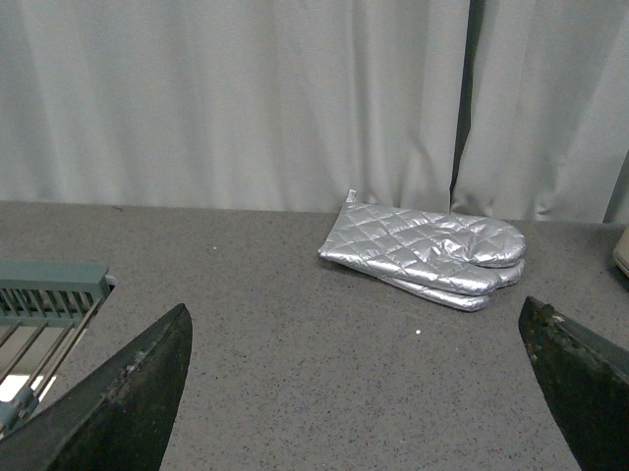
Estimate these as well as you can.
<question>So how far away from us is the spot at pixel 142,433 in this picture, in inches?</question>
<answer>approximately 3.0 in</answer>
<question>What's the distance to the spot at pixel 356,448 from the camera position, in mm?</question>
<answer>approximately 329 mm</answer>
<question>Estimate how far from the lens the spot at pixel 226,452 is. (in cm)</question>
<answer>approximately 32.3 cm</answer>
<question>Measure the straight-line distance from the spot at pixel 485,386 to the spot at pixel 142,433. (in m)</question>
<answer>approximately 0.385 m</answer>
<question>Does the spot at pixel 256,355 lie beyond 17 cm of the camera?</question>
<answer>yes</answer>
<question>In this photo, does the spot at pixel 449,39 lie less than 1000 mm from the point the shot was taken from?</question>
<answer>yes</answer>
